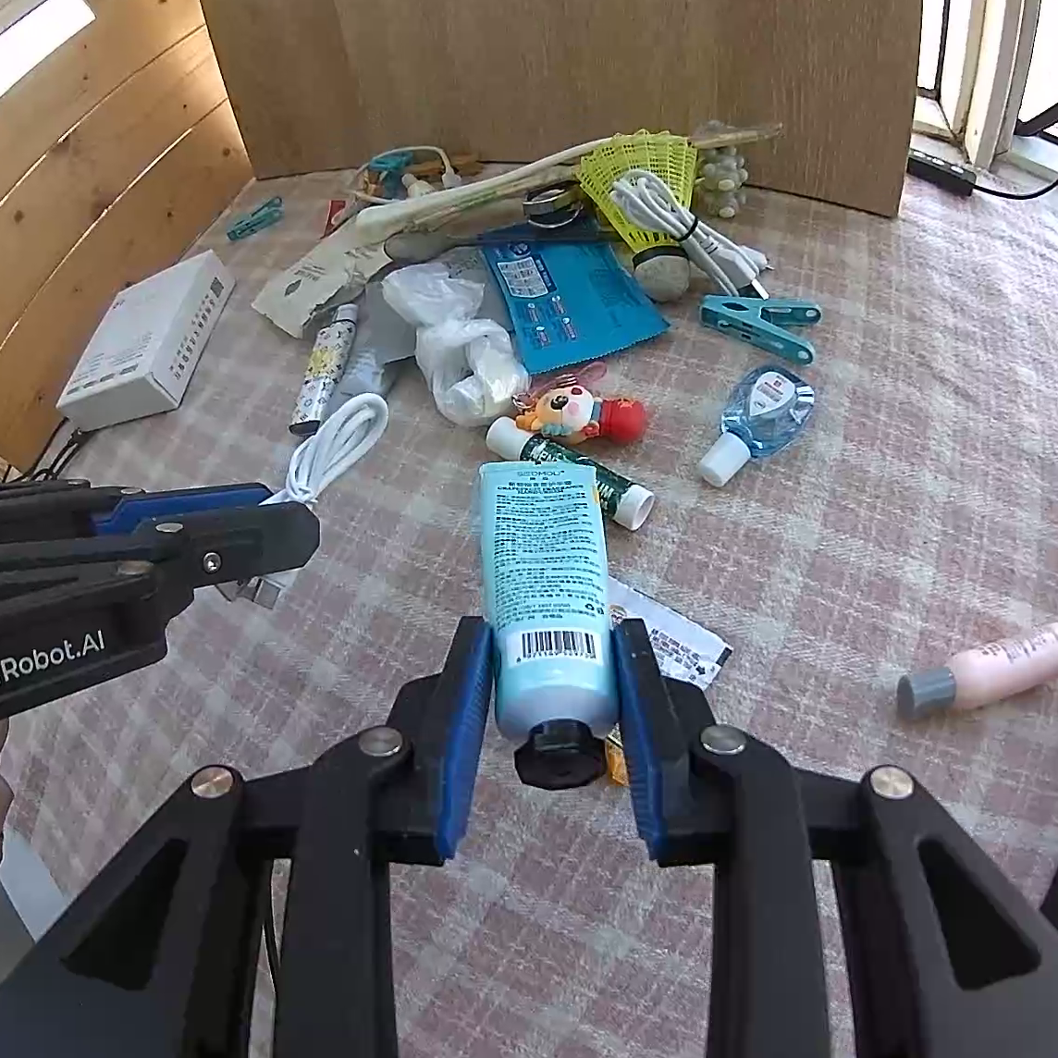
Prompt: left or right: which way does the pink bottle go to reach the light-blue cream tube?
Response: left

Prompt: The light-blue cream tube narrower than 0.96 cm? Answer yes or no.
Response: no

